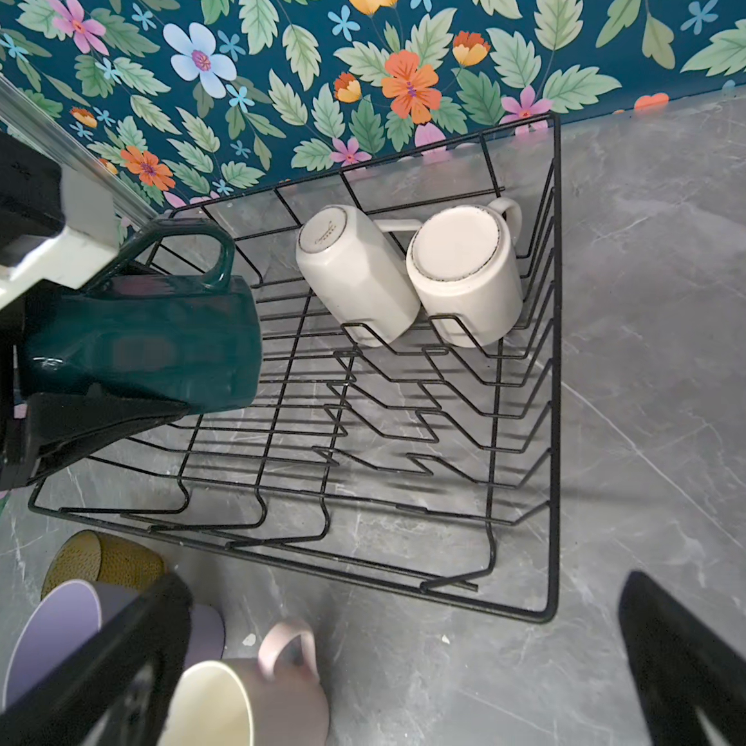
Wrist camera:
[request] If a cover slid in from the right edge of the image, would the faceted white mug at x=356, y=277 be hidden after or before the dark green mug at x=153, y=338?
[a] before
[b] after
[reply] a
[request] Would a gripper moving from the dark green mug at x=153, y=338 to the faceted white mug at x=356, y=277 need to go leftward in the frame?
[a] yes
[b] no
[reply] b
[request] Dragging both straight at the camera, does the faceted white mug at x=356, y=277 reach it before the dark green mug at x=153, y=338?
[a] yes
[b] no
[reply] b
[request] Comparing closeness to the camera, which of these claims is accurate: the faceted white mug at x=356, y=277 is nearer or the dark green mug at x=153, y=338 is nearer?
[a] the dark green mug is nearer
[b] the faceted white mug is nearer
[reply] a
